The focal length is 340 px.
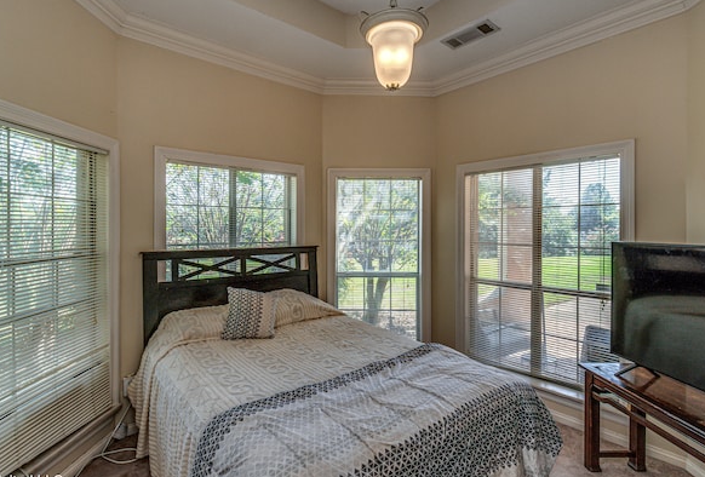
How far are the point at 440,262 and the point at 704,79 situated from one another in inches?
85.4

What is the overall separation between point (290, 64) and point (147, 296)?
2279 mm

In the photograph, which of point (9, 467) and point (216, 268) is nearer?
point (9, 467)

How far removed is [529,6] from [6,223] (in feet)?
10.8

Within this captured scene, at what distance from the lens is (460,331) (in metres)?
3.33

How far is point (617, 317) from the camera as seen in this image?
211 cm

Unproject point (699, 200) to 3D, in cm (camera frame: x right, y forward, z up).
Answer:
(206, 211, 23)

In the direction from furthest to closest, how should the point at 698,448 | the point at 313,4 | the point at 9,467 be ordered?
1. the point at 313,4
2. the point at 698,448
3. the point at 9,467

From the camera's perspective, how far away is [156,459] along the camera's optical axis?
1869mm

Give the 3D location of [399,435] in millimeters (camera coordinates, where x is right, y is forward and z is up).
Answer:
(177, 1314, -754)

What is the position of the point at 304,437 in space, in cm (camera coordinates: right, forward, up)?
(-17, 123, -72)

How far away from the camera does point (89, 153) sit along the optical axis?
218 cm

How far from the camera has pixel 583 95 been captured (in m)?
2.58

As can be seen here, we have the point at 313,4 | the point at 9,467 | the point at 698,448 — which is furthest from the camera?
the point at 313,4

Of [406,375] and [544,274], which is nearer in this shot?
[406,375]

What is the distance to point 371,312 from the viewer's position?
3.50m

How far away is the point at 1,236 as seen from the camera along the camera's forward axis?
1600mm

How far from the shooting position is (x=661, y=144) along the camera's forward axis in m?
2.27

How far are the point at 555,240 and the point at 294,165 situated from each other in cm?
232

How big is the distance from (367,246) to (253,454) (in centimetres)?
246

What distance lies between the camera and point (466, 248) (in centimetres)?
330

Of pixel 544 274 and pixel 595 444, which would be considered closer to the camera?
pixel 595 444

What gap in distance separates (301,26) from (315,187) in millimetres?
1364
